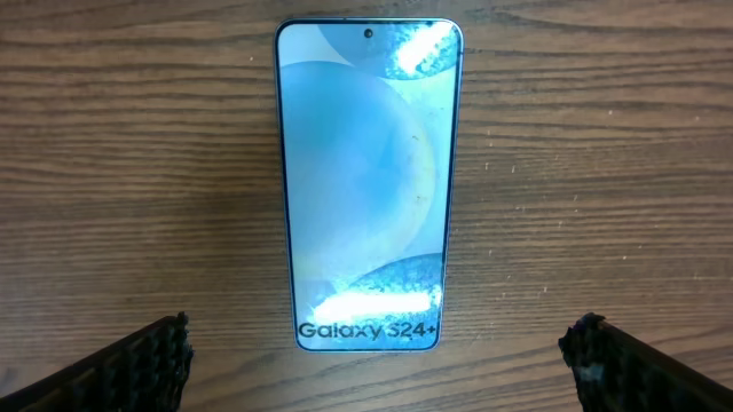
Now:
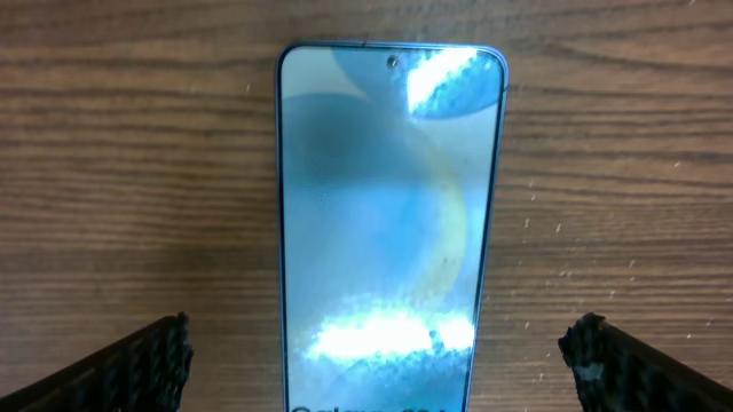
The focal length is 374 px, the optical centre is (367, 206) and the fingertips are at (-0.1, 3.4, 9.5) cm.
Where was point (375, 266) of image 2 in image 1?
[362, 205]
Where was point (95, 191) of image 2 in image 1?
[131, 150]
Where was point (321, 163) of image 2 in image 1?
[315, 120]
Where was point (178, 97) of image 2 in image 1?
[194, 69]
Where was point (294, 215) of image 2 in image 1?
[294, 165]
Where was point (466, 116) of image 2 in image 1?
[431, 76]
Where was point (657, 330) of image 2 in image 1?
[599, 253]
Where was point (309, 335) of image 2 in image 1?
[311, 265]
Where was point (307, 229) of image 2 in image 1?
[305, 176]
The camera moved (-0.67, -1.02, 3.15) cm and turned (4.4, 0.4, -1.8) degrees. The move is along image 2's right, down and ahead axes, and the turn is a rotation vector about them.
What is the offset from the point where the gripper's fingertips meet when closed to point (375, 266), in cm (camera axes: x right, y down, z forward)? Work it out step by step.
Match in image 1: (362, 205)
Lens distortion: small
Without the rotation = (362, 205) rotated by (-4.4, -0.4, 1.8) degrees = (359, 234)
Shift in y = 234 - 266 = -32 px
Pixels from centre = 234 - 206 = 28 px
Depth = (focal length * move down - pixels from centre * move ahead) / shift = (374 * (-1.02) - 28 * 3.15) / (-32) = (-381.48 - 88.2) / (-32) = -469.68 / (-32) = 14.7 cm
Right of the camera = (x - centre x) * depth / focal length = (375 - 367) * 14.7 / 374 = 0.3 cm
Down from the camera = (y - centre y) * depth / focal length = (266 - 206) * 14.7 / 374 = 2.4 cm
Offset = (right, down, depth) - fingertips = (0.3, 2.4, 14.7) - (-0.1, 3.4, 9.5) = (0.4, -1.0, 5.2) cm
Between the fingers? no
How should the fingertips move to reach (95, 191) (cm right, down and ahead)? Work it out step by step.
Match in image 1: (131, 150)
Lens distortion: small
Without the rotation = (131, 150) rotated by (-4.4, -0.4, 1.8) degrees = (131, 172)
Shift in x = 131 - 95 = 36 px
Pixels from centre = 131 - 367 = -236 px
Depth = (focal length * move right - pixels from centre * move ahead) / shift = (374 * (-0.67) - (-236) * 3.15) / 36 = (-250.58 - (-743.4)) / 36 = 492.82 / 36 = 13.7 cm
Right of the camera = (x - centre x) * depth / focal length = (95 - 367) * 13.7 / 374 = -10.0 cm
Down from the camera = (y - centre y) * depth / focal length = (191 - 206) * 13.7 / 374 = -0.5 cm
Offset = (right, down, depth) - fingertips = (-10.0, -0.5, 13.7) - (-0.1, 3.4, 9.5) = (-9.9, -3.9, 4.2) cm
Between the fingers? no
